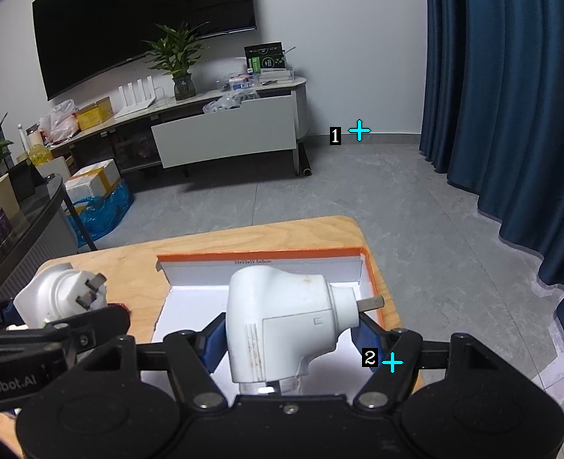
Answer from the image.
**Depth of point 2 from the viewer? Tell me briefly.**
Estimated at 0.070 m.

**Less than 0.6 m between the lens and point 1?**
no

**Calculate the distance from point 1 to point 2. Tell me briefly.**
approx 1.656 m

